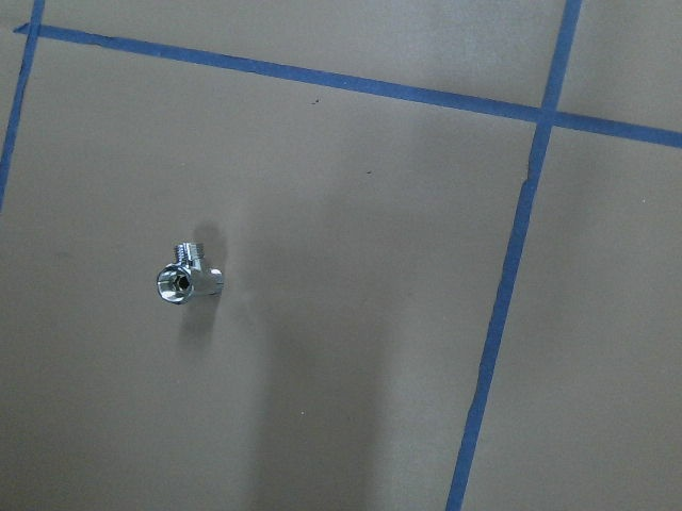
what depth is the spot at 547,118 at
Roughly is fine. Reply in plain English.
Roughly 33 centimetres.

dist the spot at 345,179 to the spot at 400,431? Roughly is fine. Reply in plain English.
About 18 centimetres.

What's the z-distance of the spot at 345,179 from the camera? Roughly is fine. Reply in plain English.
The camera is 35 centimetres from the spot at 345,179.

distance from camera to the spot at 345,89? Roughly is fine. Reply in plain English.
The spot at 345,89 sits about 36 centimetres away.

